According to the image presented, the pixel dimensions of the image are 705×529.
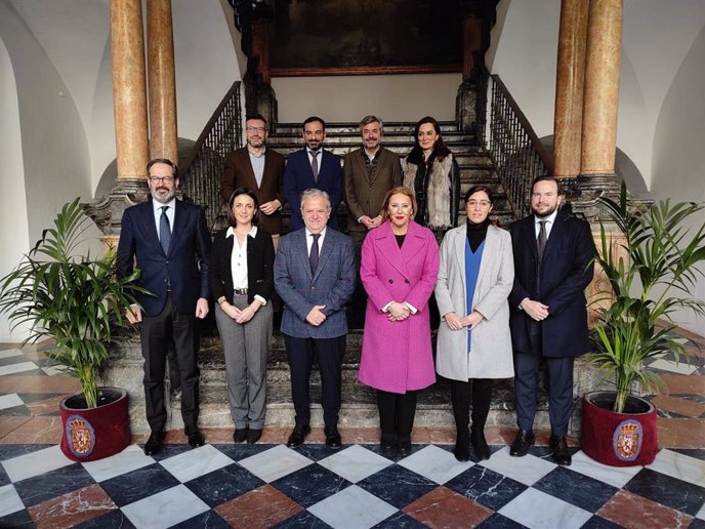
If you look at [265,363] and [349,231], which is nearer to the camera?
[265,363]

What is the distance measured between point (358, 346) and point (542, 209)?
1.84 m

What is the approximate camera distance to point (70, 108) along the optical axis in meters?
6.83

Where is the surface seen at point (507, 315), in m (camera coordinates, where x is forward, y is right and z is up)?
(2.85, 0.89, -0.29)

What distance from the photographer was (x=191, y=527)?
229 cm

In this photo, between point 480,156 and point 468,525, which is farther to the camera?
point 480,156

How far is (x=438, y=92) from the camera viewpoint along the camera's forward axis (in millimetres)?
8977

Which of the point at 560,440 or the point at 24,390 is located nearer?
the point at 560,440

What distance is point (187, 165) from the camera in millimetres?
4672

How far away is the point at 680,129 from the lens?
6629mm

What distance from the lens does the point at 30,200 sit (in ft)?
19.4

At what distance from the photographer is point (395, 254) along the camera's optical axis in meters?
2.84

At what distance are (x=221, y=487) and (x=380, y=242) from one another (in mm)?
1578

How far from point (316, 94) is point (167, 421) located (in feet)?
23.1

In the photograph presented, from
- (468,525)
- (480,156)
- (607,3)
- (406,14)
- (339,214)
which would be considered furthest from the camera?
(406,14)

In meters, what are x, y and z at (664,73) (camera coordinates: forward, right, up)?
(6.73, 4.22, 2.59)

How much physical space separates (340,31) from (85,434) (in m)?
8.29

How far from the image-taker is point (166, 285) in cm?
295

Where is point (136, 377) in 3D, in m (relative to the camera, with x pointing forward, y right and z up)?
(3.31, -1.44, -0.75)

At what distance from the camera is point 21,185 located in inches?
229

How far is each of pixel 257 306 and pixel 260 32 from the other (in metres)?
6.36

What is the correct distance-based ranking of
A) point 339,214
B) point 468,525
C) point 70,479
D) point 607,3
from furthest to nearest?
point 339,214 > point 607,3 > point 70,479 > point 468,525

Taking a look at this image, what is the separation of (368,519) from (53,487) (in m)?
1.70
